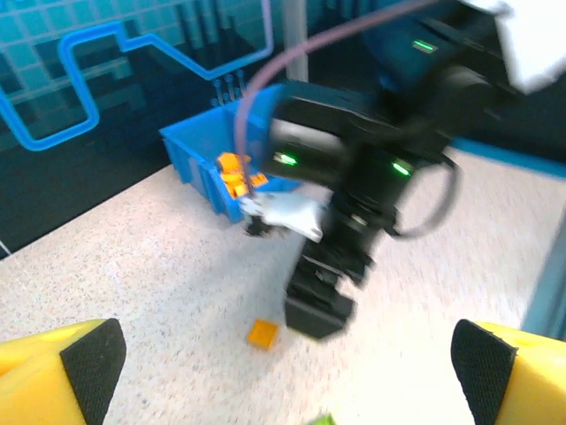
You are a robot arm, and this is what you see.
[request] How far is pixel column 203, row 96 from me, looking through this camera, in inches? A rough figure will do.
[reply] I'd estimate 31 in.
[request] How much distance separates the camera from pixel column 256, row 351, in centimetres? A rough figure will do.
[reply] Its depth is about 42 cm.
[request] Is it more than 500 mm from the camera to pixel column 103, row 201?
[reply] yep
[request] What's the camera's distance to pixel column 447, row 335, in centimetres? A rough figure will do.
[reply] The depth is 42 cm.
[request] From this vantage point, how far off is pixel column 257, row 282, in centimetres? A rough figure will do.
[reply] It's 51 cm away.
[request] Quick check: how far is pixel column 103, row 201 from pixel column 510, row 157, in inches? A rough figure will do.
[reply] Straight line: 33 in.
